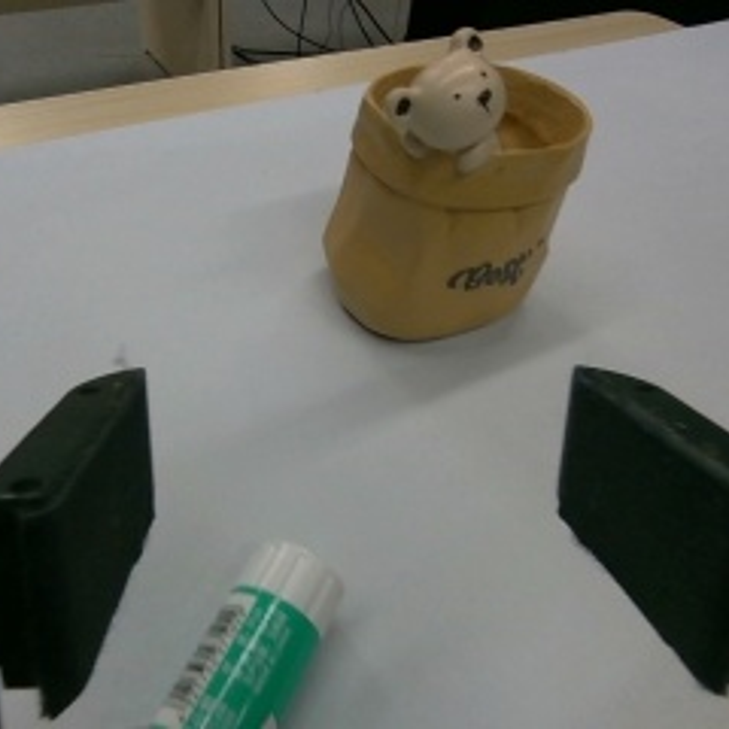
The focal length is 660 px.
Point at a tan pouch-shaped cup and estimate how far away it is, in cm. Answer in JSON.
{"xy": [438, 232], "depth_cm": 21.4}
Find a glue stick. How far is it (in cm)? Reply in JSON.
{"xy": [247, 666], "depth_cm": 14.0}
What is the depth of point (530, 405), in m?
0.23
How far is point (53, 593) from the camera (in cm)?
6.6
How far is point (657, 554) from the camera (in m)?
0.08
